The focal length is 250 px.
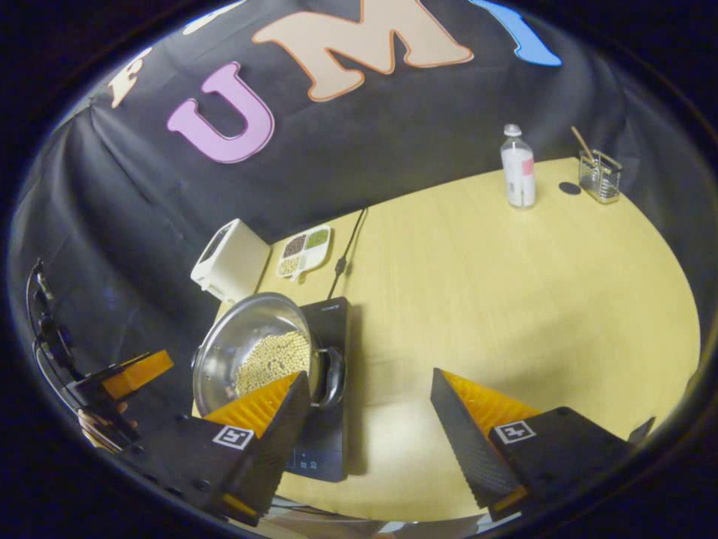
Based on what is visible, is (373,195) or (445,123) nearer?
(445,123)

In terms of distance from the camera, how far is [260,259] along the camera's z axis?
0.660 metres

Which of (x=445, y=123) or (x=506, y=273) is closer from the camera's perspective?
(x=506, y=273)

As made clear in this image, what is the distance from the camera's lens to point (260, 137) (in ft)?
1.455

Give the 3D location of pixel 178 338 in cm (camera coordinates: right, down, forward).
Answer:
(-64.7, 27.2, 64.3)

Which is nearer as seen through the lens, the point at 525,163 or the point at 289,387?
the point at 289,387

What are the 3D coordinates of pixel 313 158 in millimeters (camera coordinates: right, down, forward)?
(-108, -294, 501)

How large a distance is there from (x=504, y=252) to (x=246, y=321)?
449 millimetres

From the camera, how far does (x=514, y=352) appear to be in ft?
0.802

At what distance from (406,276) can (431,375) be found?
0.654 ft

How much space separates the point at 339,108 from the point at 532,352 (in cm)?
59.0

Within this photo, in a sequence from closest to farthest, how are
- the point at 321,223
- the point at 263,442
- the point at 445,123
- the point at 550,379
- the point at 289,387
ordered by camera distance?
the point at 263,442, the point at 289,387, the point at 550,379, the point at 445,123, the point at 321,223

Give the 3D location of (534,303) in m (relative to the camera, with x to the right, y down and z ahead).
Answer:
(0.248, 0.053, 0.272)

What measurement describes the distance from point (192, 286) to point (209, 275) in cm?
38.4

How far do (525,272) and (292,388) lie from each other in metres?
0.359

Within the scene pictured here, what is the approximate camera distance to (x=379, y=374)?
319 millimetres

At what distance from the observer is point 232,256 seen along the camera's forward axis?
565mm

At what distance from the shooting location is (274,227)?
2.243 feet

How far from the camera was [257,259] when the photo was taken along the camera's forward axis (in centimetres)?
65.1

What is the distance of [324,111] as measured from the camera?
0.400 meters

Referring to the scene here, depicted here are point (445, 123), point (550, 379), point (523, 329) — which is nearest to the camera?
point (550, 379)

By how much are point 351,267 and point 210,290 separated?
38.1 cm

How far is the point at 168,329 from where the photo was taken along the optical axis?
2.026 feet
